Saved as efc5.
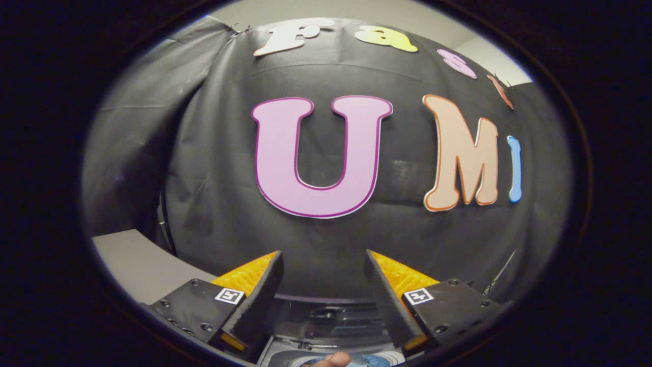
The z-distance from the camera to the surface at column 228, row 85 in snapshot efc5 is 345 mm.
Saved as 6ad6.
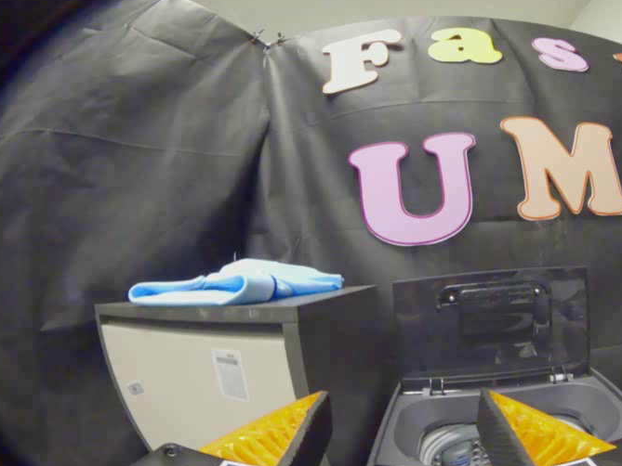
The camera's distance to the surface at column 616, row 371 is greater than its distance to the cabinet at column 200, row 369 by 103 mm.
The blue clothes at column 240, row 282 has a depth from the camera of 288 mm.
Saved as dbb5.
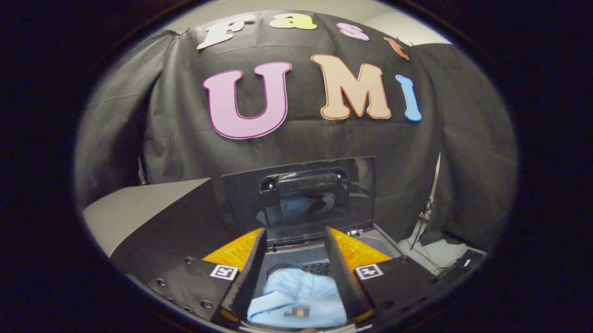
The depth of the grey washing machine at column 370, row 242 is 337 mm.
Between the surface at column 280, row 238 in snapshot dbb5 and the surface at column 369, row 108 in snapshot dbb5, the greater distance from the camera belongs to the surface at column 369, row 108 in snapshot dbb5.
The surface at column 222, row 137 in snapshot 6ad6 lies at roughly 770 mm from the camera.
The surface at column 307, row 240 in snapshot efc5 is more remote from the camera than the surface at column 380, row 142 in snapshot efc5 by 52 mm.
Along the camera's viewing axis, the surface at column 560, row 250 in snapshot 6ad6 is 522 mm out.
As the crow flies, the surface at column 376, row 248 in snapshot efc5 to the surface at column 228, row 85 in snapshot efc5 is 683 mm.
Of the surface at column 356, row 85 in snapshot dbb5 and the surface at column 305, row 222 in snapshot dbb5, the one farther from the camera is the surface at column 356, row 85 in snapshot dbb5.
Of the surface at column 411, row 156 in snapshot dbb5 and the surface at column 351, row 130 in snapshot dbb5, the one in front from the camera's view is the surface at column 351, row 130 in snapshot dbb5.
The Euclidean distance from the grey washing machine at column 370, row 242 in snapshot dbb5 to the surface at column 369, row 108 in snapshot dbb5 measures 523 mm.
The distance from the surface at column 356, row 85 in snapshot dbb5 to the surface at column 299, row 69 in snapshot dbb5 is 220 mm.
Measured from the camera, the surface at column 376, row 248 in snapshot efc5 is 361 mm away.
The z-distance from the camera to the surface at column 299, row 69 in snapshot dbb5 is 408 mm.
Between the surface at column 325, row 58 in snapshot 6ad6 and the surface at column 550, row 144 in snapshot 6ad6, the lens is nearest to the surface at column 550, row 144 in snapshot 6ad6.
